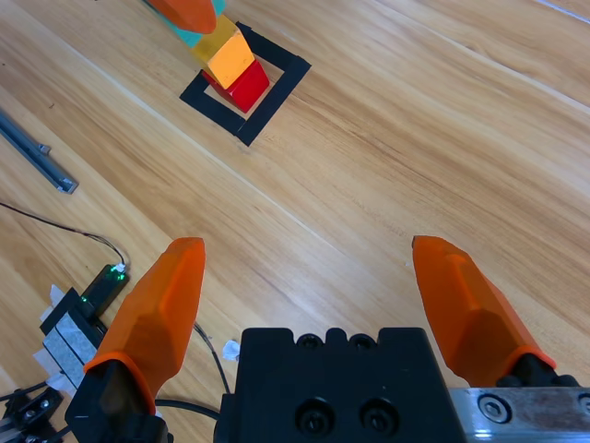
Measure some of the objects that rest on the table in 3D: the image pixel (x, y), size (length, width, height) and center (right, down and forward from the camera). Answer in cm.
black electronic device: [74, 330]; [10.8, 8.2, 2.1]; [-20.6, 9.0, 35.5] cm

